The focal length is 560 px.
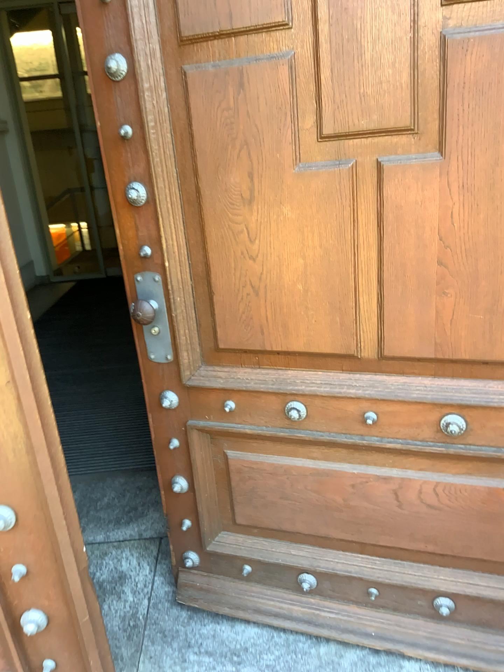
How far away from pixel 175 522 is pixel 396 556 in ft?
2.34

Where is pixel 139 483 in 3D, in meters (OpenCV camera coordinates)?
(-0.52, 0.72, 2.64)

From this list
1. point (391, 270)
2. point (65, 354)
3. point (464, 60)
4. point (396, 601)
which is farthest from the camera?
point (65, 354)

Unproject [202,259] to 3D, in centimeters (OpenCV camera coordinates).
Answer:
(-13, -18, 150)

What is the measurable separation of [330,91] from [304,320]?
1.78 feet

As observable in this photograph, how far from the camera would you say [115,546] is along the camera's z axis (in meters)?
2.22

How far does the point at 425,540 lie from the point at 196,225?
1068 millimetres

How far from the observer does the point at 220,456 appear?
1.73 metres

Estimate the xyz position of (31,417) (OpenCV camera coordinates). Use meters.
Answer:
(-0.44, 0.18, 1.12)

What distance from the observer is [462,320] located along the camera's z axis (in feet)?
4.32

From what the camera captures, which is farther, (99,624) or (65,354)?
(65,354)

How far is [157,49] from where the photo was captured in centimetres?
134

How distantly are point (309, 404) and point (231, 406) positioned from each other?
9.5 inches

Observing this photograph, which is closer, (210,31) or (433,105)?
(433,105)

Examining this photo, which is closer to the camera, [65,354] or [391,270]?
[391,270]

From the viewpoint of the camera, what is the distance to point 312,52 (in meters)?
1.23

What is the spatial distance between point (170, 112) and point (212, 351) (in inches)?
25.1

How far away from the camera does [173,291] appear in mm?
1547

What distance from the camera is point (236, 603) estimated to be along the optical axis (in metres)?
1.82

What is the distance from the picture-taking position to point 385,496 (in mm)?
1557

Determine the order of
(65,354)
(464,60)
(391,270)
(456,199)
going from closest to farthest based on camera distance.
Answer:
(464,60) → (456,199) → (391,270) → (65,354)

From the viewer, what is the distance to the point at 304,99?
4.17 ft

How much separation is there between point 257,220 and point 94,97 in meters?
0.52
